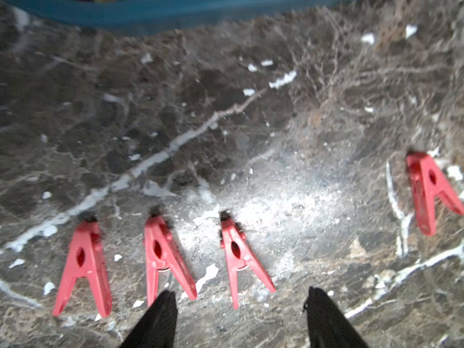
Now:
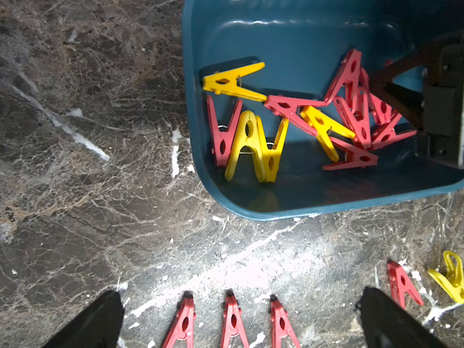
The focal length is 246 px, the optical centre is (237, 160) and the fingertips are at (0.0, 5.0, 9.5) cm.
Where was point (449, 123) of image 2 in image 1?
out of view
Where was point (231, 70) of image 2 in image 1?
out of view
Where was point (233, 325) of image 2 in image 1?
[158, 256]
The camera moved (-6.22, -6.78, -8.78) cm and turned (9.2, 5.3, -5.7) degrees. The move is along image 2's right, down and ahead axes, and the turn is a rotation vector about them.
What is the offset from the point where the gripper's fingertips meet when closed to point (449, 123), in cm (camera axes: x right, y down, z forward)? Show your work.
Match in image 1: out of view, so can't triangulate
Depth ≈ 13.7 cm
Right of the camera ≈ 11.9 cm
Down from the camera ≈ -1.9 cm
From the fingertips = (right, down, depth) - fingertips = (11.9, -1.9, 13.7) - (0.0, 5.0, 9.5) = (11.9, -6.9, 4.2) cm
If I closed now, would that point be between the fingertips? no
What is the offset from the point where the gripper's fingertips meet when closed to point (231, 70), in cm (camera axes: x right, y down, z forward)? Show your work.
Match in image 1: out of view, so can't triangulate
Depth ≈ 20.5 cm
Right of the camera ≈ -0.6 cm
Down from the camera ≈ -7.1 cm
From the fingertips = (right, down, depth) - fingertips = (-0.6, -7.1, 20.5) - (0.0, 5.0, 9.5) = (-0.6, -12.1, 11.0) cm
If I closed now, would that point be between the fingertips? no
